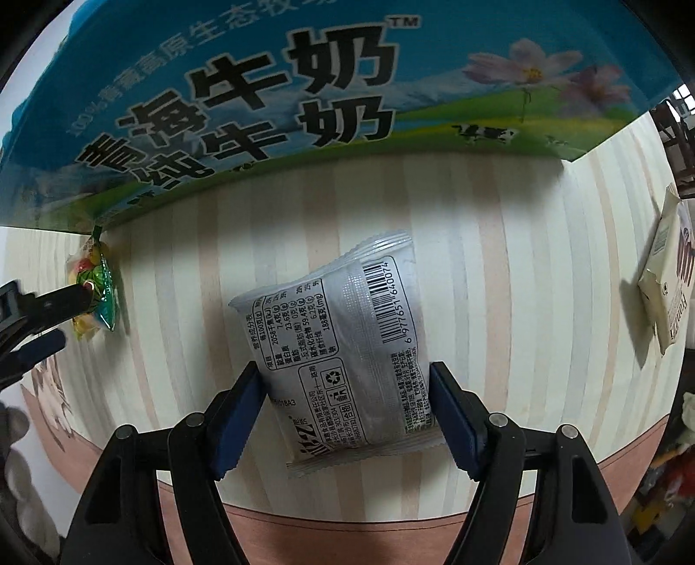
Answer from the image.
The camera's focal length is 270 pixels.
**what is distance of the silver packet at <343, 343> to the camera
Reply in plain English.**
Measured from the camera, the silver packet at <343, 343> is 101mm away.

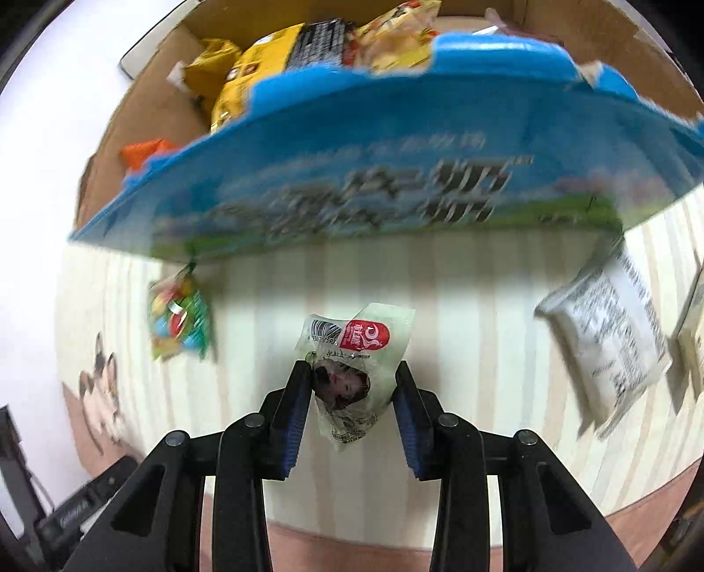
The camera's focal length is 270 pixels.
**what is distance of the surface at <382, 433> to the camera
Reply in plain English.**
Measured from the camera, the surface at <382, 433> is 142mm away.

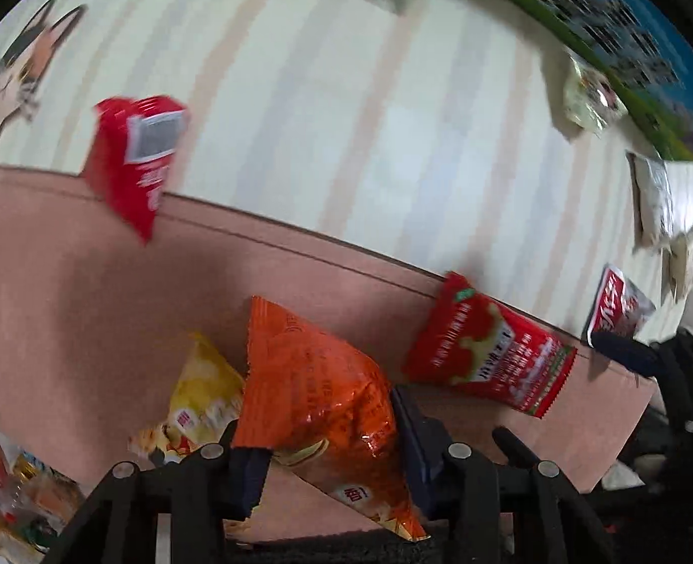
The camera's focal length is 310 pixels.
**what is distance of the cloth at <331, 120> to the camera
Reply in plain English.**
Measured from the camera, the cloth at <331, 120> is 142mm away.

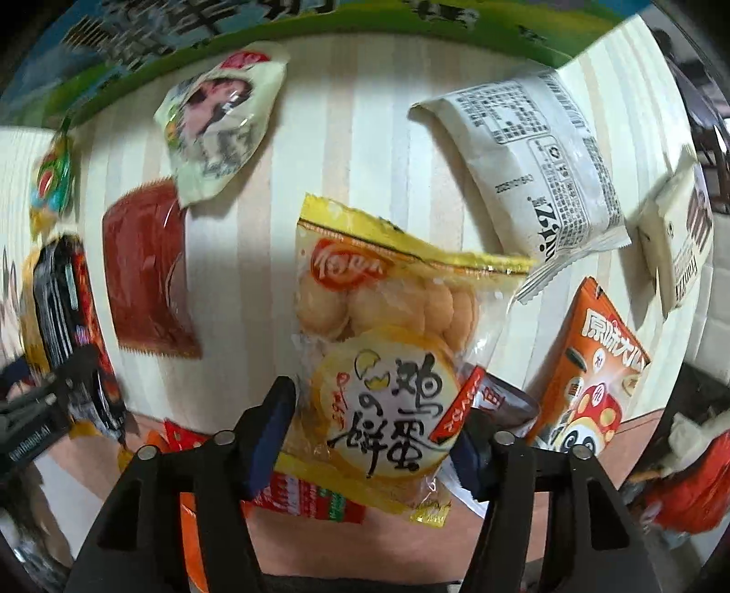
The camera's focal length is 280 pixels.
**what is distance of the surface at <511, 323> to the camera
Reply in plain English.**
Measured from the camera, the surface at <511, 323> is 117mm away.

